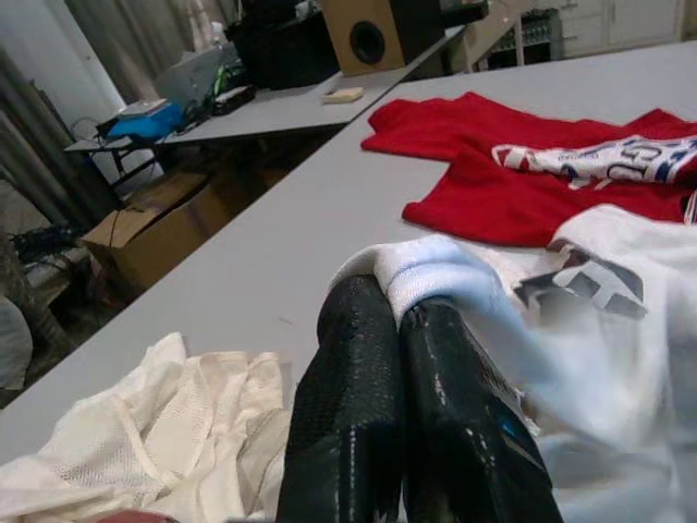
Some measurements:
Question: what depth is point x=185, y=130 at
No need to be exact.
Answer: 52 in

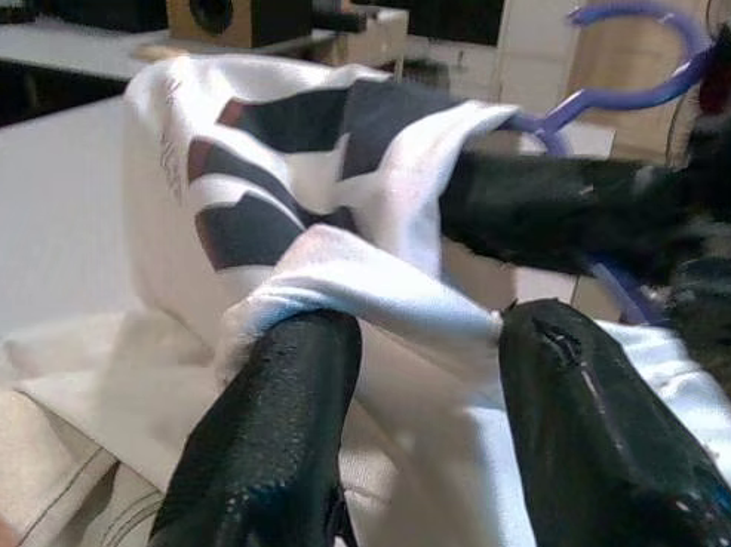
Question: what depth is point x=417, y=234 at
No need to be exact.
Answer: 6 in

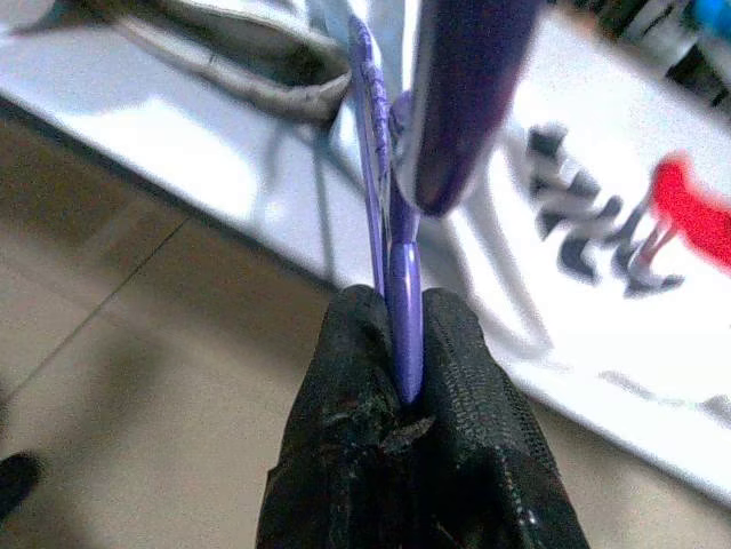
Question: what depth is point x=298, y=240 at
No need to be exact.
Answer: 8 in

